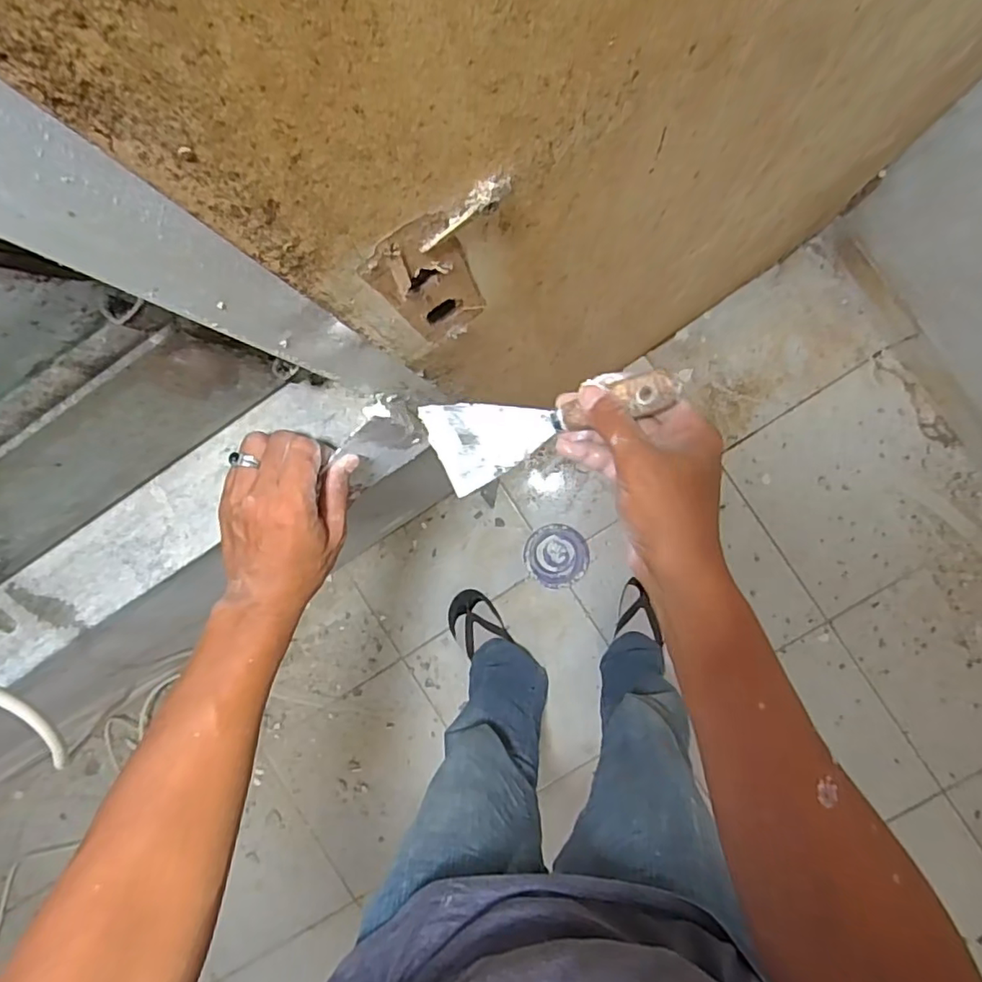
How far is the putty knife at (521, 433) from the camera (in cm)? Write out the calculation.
Edge pixels: (427, 438), (678, 402)
Physical span across the view ≈ 17.4 cm
Span in the image = √((678 - 427)² + (438 - 402)²) = 254 px
Focal length ≈ 580 px
Depth = focal length × physical span / span in the image = 580 × 17.4 / 254 = 39.7 cm
